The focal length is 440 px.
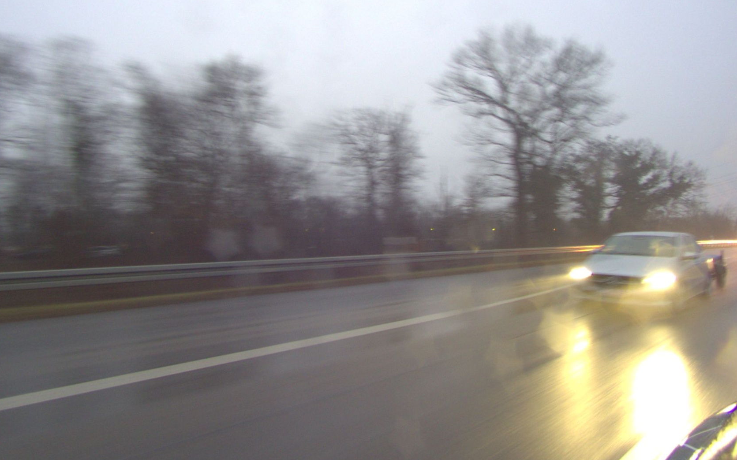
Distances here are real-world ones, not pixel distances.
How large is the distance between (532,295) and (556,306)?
1.23m

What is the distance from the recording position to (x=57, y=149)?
107ft

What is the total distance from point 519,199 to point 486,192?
3.64 m

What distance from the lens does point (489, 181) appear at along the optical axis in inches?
1769

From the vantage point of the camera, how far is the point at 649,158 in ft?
227

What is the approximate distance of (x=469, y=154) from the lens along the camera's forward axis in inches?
1742

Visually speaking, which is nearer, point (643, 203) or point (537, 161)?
point (537, 161)

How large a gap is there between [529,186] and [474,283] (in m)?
34.0

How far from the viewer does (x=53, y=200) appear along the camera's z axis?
106 ft

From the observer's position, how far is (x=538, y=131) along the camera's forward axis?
44.4 m

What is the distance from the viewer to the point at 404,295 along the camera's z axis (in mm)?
9875

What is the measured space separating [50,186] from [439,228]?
39552 mm

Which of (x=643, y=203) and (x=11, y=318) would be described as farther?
(x=643, y=203)

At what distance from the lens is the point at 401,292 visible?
34.1ft

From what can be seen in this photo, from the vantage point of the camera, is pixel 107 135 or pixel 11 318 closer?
pixel 11 318

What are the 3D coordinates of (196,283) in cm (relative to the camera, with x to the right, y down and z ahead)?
(-725, 219, 1809)

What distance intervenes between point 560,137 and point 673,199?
97.9 feet

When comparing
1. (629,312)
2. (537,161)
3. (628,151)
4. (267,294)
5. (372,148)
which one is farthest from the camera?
(628,151)

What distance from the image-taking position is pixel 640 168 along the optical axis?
240ft

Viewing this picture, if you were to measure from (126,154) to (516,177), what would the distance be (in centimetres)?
3643

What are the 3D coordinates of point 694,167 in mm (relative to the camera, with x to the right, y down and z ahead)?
(46610, -8668, 65669)

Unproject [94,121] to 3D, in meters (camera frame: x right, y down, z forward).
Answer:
(-25.36, -9.65, 39.01)

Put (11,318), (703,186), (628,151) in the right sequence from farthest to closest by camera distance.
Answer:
(628,151) → (703,186) → (11,318)
